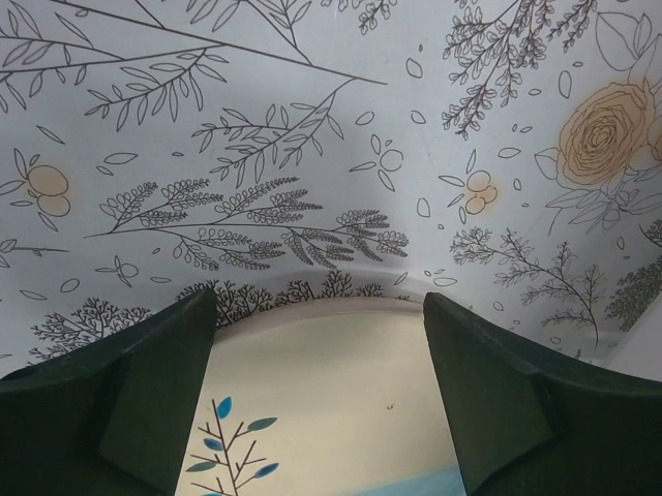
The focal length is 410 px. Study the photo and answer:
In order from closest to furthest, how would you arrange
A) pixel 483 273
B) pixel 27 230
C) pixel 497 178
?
pixel 27 230, pixel 497 178, pixel 483 273

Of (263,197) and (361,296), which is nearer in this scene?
(263,197)

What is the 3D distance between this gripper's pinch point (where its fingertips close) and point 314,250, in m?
0.019

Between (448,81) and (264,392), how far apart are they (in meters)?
0.139

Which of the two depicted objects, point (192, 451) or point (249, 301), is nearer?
point (249, 301)

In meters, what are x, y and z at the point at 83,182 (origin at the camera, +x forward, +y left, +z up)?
(0.119, 0.071, 0.021)

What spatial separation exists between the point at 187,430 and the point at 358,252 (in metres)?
0.083

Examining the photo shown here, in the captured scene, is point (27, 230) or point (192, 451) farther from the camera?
point (192, 451)

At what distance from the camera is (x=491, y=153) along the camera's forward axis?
0.475ft

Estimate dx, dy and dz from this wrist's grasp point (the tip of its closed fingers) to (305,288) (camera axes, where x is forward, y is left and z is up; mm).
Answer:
(9, 5, 4)

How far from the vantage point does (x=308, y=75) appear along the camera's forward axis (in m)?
0.118

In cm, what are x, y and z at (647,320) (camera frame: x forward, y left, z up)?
(17.9, -14.5, -3.1)

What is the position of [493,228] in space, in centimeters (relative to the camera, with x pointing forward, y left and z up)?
(16.3, -6.9, 0.9)

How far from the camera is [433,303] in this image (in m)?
0.138

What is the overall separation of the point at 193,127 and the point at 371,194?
0.062 meters

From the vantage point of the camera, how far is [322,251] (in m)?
0.151

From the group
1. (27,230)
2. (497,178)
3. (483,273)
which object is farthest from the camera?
(483,273)

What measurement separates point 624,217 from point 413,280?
9.9cm

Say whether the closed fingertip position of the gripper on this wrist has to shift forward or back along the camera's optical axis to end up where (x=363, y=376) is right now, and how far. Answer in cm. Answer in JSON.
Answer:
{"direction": "forward", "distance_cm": 3.3}

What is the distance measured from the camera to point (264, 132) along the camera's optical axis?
0.124 metres

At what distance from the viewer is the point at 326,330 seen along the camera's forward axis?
0.534 feet

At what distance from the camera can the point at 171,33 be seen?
105mm

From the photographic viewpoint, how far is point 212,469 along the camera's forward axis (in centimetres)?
19.2

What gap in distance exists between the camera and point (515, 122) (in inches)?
5.53

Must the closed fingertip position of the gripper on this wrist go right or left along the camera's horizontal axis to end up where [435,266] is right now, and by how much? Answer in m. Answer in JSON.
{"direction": "right", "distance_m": 0.048}

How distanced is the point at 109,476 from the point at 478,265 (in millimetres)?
147

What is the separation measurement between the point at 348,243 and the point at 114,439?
3.81 inches
